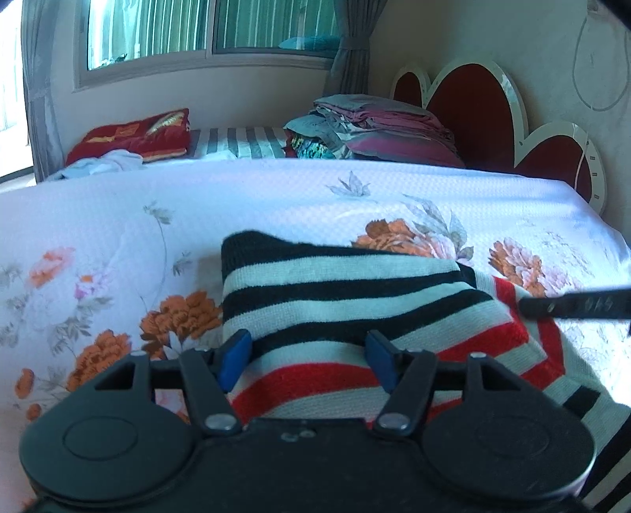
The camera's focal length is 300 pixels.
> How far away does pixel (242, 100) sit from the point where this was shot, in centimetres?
I'd say 147.4 centimetres.
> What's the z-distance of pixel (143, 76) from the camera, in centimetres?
I'd say 121.3 centimetres.
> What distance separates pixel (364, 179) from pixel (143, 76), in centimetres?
It's about 164.0 centimetres.
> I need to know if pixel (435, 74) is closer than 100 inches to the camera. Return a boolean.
true
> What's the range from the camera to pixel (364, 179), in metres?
Estimated at 0.385 metres.
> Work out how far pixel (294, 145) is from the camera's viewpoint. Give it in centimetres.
Approximately 122.6 centimetres.
